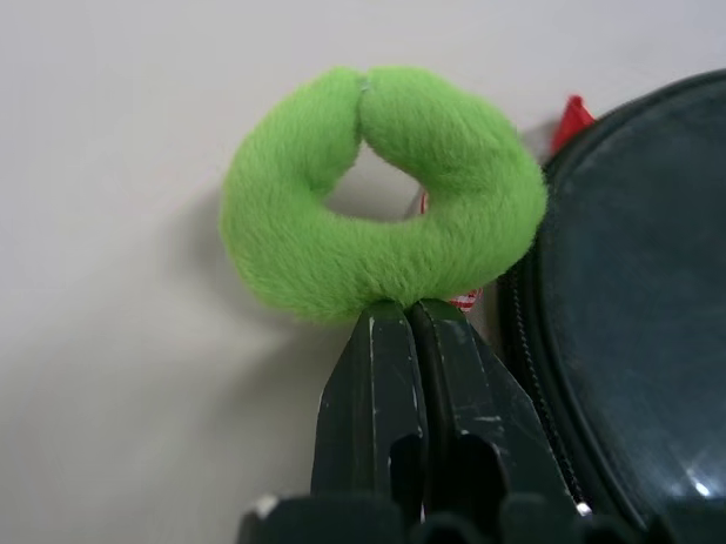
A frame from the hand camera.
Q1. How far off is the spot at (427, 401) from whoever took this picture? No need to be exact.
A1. 66 mm

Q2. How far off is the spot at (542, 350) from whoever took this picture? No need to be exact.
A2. 108 mm

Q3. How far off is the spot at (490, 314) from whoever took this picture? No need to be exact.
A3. 124 mm

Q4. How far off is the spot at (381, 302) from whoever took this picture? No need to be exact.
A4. 93 mm

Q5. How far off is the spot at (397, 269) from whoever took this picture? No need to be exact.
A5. 93 mm

